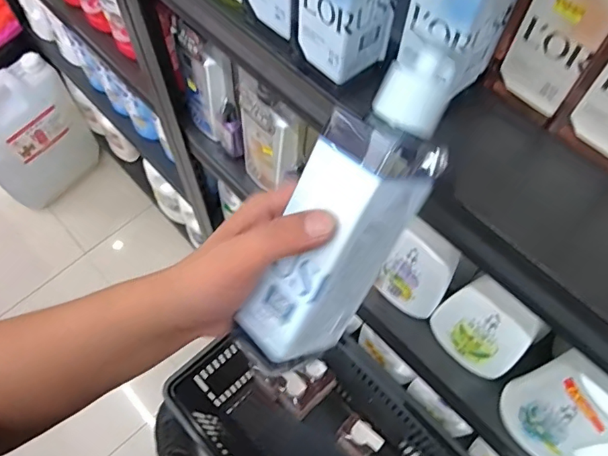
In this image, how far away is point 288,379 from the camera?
3.060 feet

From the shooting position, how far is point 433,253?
1.989ft

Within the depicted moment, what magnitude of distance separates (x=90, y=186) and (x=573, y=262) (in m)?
1.782

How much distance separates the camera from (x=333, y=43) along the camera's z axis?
0.420m

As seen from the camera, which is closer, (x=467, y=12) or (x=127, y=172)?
(x=467, y=12)

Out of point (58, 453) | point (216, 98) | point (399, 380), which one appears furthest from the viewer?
point (58, 453)

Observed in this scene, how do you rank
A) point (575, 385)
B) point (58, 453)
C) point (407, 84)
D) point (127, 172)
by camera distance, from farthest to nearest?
point (127, 172)
point (58, 453)
point (575, 385)
point (407, 84)

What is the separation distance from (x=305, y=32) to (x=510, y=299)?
340mm

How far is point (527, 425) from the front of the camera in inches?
23.75

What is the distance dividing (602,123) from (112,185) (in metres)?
1.765

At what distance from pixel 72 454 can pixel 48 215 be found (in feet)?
2.964

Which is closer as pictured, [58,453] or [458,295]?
[458,295]

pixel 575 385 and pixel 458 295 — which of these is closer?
pixel 575 385

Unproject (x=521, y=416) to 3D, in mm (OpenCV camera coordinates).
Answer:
(254, 225, 611)

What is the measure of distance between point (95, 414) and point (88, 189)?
2.790 ft

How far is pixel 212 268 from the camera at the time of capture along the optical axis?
300mm

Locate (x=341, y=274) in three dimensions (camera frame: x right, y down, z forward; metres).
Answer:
(0.021, 0.028, 0.301)

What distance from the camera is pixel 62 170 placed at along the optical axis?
179.2 centimetres

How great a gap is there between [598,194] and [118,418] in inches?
57.19

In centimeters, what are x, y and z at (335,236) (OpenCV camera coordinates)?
(1.6, 0.5, 28.3)

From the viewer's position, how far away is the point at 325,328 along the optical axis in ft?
1.097

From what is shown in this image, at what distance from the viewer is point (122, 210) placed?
6.270 ft

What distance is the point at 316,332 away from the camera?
328 millimetres
